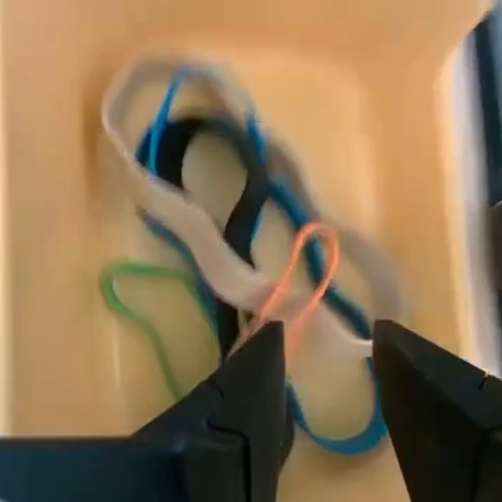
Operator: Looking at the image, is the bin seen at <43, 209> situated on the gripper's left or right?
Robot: Left
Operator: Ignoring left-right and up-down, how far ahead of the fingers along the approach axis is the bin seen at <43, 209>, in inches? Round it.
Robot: 3 inches
